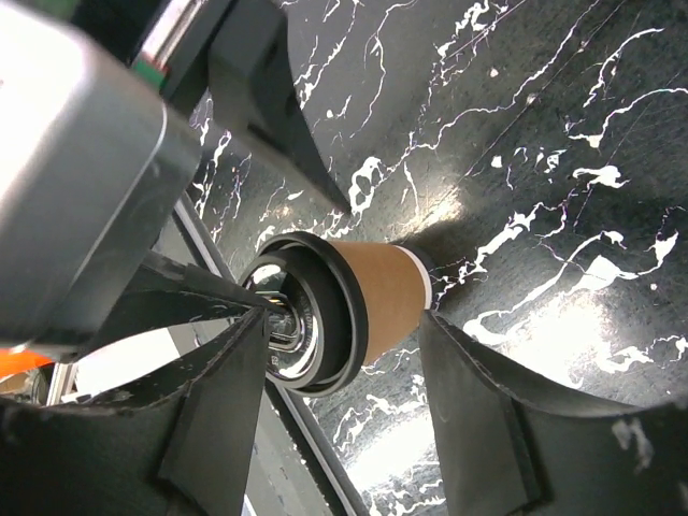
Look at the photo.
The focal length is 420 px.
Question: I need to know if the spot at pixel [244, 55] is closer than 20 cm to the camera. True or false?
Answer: true

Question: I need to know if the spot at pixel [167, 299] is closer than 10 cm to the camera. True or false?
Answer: false

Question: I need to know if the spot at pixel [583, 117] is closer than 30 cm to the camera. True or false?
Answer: true

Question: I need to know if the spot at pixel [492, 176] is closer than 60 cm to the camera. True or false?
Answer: true

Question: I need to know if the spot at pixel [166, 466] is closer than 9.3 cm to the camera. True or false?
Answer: true

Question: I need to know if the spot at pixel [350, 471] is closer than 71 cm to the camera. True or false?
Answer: true

